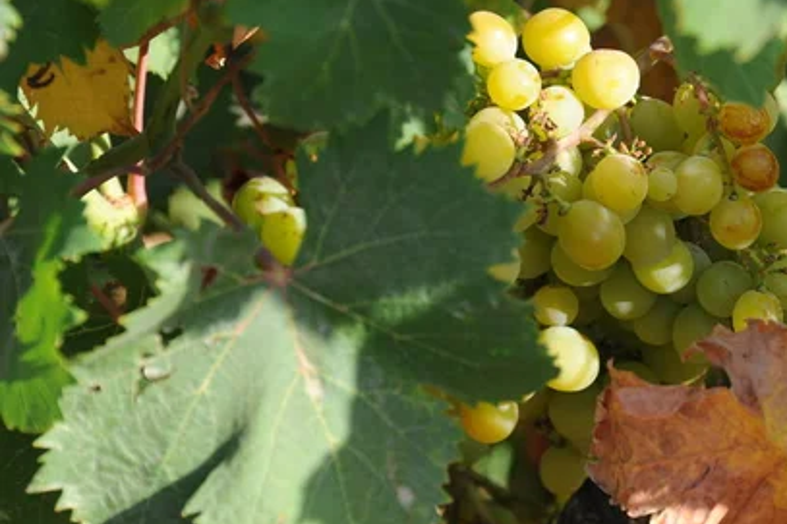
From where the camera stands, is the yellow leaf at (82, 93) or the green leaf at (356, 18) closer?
The green leaf
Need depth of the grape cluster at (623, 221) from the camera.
56.8 centimetres
